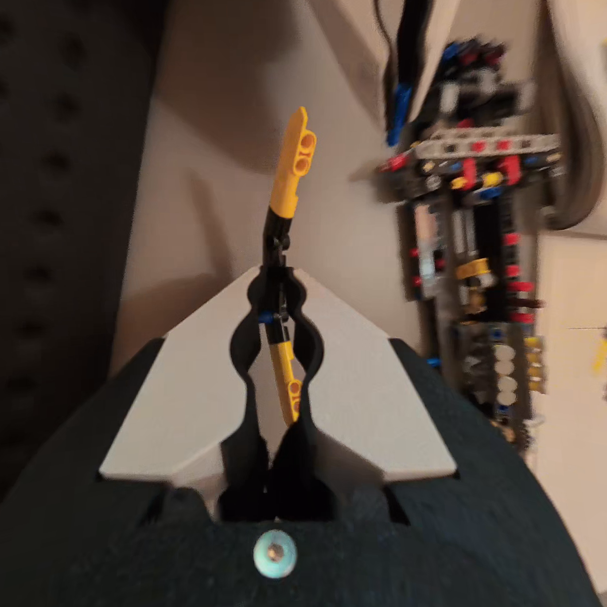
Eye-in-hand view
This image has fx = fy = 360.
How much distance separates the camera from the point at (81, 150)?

about 13.5 centimetres

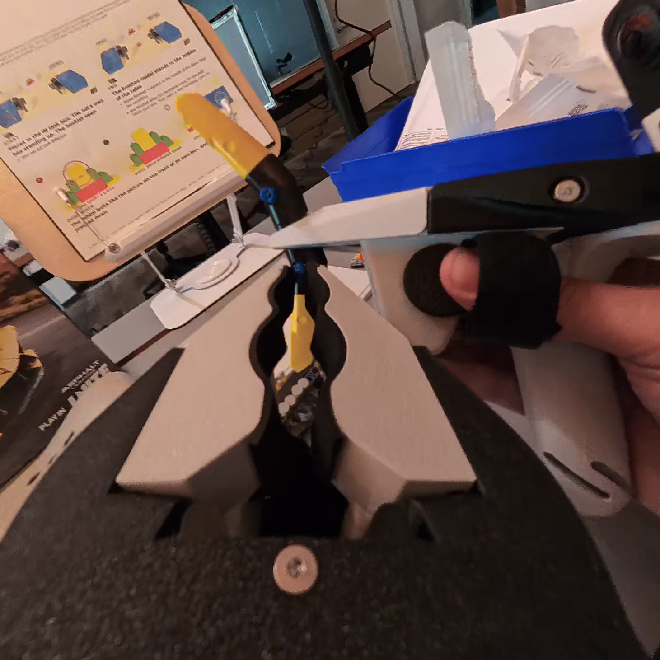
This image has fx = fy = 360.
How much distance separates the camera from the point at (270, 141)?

about 47.3 centimetres

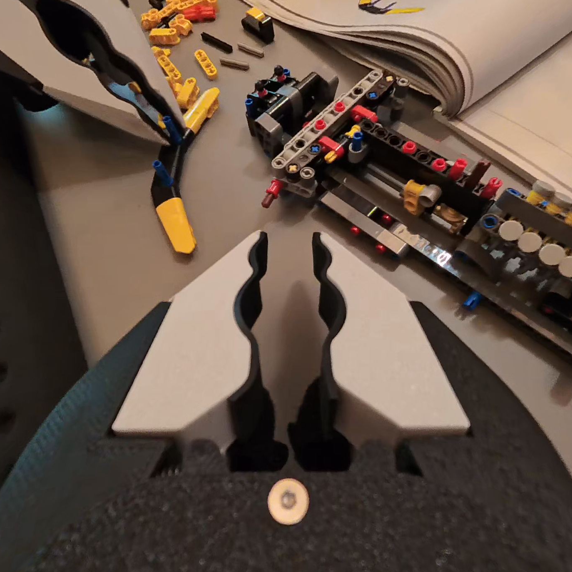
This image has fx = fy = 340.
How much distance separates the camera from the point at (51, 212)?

about 20.8 centimetres

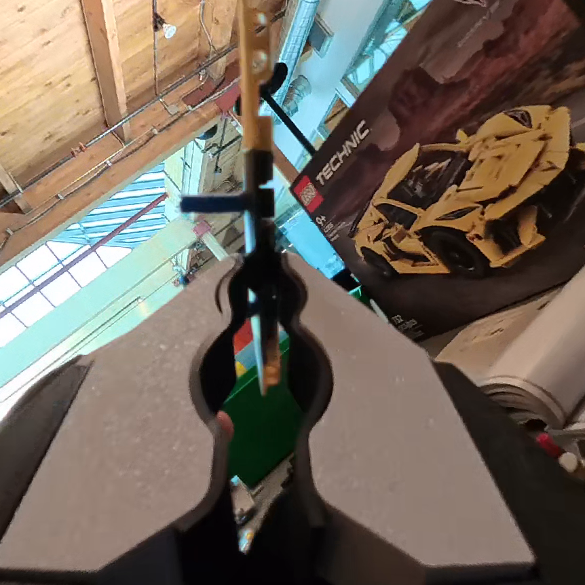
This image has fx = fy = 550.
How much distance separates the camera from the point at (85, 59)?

about 456.9 centimetres

